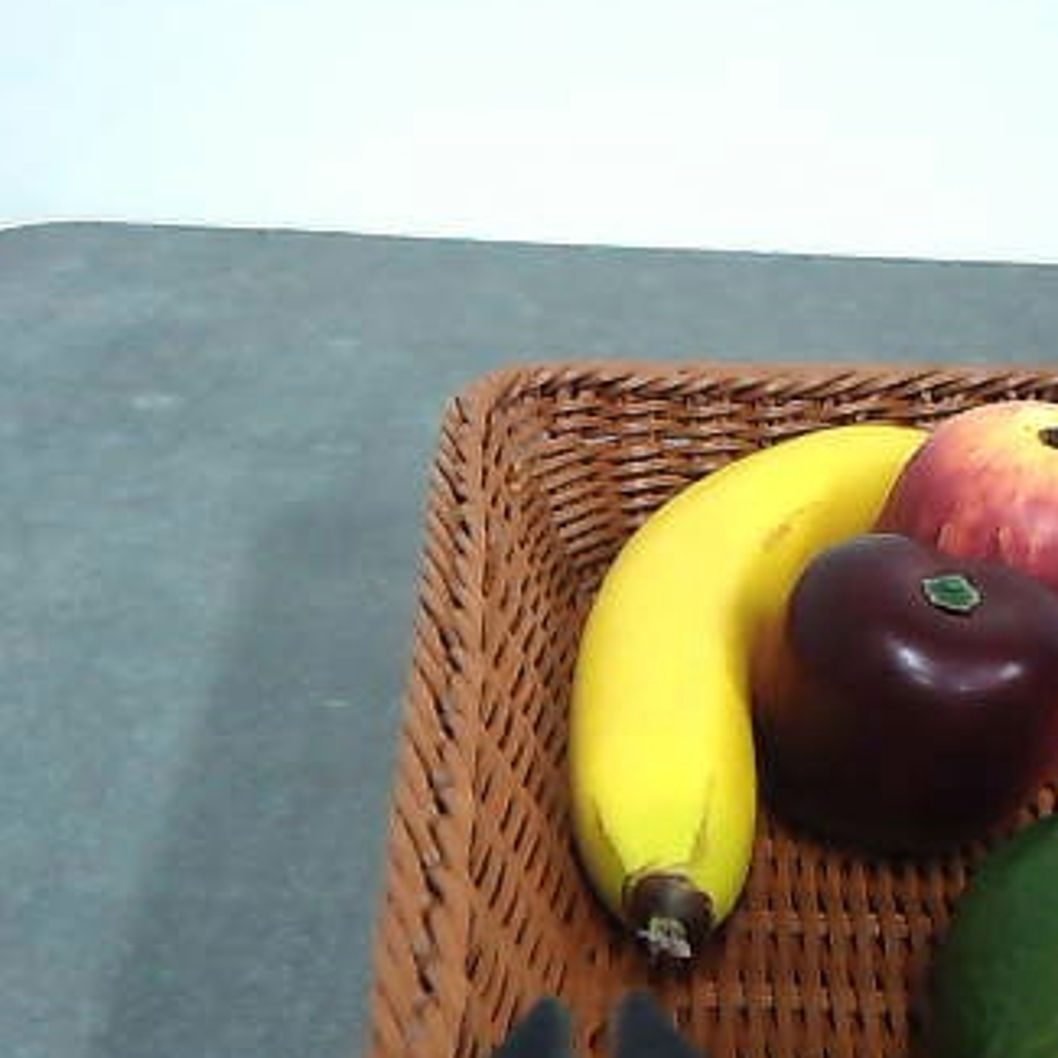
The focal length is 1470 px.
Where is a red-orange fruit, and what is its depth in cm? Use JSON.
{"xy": [1053, 522], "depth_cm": 31.0}
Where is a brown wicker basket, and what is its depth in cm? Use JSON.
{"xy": [470, 880], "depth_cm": 22.7}
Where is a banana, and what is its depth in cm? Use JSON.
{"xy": [682, 688], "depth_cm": 28.8}
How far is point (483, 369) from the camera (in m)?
0.560
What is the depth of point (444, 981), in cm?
20.4
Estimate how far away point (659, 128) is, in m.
0.666
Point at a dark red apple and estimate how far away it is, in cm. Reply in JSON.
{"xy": [919, 688], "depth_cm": 27.2}
